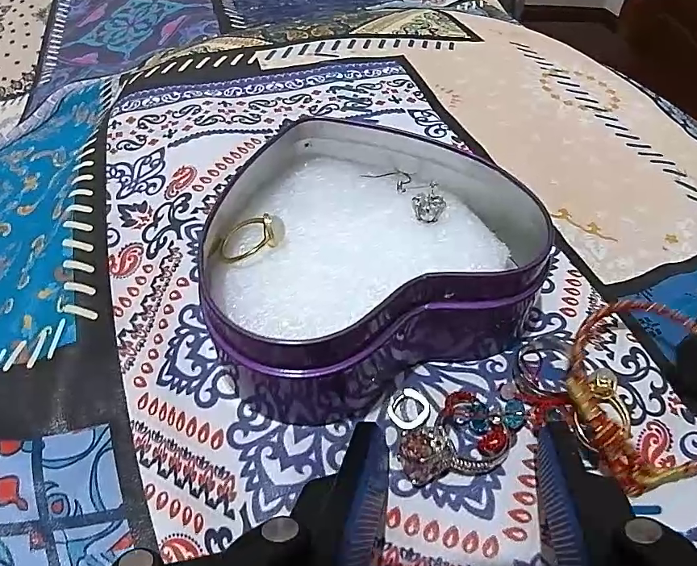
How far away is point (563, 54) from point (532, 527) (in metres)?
0.33

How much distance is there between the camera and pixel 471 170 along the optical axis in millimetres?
157

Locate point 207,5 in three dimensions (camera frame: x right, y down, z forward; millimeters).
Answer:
(-165, -291, 456)

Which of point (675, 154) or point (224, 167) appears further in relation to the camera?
point (675, 154)

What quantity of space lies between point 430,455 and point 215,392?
62 millimetres

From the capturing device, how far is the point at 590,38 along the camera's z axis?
1683mm

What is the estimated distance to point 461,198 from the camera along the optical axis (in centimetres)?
15.8

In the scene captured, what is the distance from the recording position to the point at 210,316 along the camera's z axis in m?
0.12

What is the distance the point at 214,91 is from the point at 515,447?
221mm

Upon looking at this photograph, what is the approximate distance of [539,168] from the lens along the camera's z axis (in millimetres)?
214

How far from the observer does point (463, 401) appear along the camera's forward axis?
131 mm

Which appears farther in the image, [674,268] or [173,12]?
[173,12]

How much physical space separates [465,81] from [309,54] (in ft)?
0.30

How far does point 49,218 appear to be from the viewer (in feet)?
0.63

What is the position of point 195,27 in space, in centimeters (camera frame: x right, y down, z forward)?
(-15.9, -24.2, 41.7)

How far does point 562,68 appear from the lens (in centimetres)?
29.4

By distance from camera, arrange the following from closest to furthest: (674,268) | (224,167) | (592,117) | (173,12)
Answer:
(674,268) → (224,167) → (592,117) → (173,12)
